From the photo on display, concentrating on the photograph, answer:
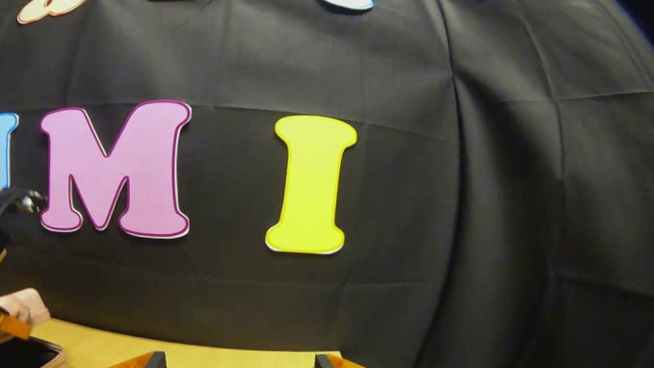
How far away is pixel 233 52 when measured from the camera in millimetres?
585

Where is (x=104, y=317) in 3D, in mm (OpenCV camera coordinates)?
(-508, 355, 516)

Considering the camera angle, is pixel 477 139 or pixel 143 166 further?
pixel 477 139

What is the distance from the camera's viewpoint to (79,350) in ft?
1.38

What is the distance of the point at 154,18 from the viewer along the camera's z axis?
0.54 meters

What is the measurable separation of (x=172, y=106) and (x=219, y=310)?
498 mm

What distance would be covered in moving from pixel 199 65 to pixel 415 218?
1.950 feet

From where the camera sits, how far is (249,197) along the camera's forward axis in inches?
22.81

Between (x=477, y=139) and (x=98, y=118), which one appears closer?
(x=98, y=118)

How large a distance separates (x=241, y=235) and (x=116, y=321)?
0.40m

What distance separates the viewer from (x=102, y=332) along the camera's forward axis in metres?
0.53

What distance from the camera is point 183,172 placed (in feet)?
1.78

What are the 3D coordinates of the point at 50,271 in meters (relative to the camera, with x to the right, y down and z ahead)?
(-0.619, 0.215, 0.461)

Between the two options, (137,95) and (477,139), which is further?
(477,139)

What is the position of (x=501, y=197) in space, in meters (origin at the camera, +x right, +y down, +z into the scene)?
(0.397, 0.020, 0.607)

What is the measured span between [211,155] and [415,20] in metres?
0.70

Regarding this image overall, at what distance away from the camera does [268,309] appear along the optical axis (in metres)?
0.59

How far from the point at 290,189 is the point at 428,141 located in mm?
353

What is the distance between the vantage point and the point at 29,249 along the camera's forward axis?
438mm

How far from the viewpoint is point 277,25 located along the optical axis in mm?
617

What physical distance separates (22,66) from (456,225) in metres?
1.17
